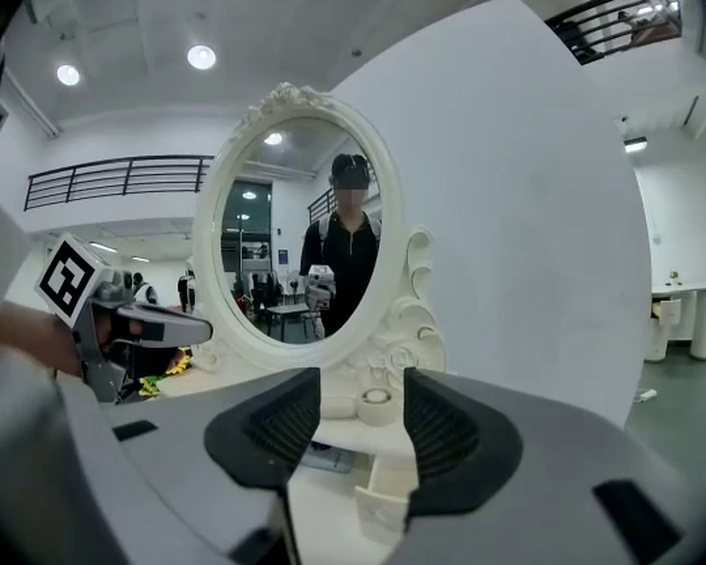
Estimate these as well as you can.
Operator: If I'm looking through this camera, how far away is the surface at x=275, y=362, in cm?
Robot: 40.0 centimetres
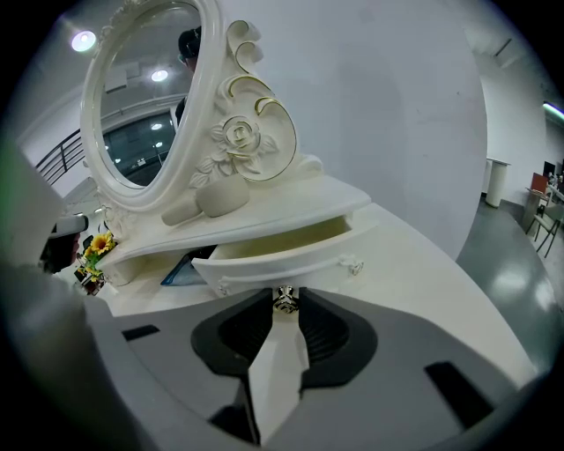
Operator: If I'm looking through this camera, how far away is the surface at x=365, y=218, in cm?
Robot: 23.4 centimetres
